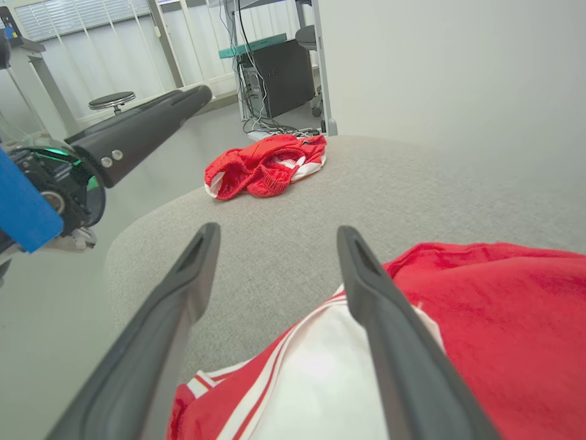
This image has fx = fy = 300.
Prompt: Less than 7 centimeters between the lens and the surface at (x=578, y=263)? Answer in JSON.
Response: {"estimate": false}

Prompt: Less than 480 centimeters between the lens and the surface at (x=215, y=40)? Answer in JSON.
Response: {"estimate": true}

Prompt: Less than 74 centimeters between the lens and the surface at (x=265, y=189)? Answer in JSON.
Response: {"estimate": true}

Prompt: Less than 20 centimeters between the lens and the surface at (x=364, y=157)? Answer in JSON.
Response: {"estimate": false}

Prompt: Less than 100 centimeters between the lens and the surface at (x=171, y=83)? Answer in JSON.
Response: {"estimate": false}

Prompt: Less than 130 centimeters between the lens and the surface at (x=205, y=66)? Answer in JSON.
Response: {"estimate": false}

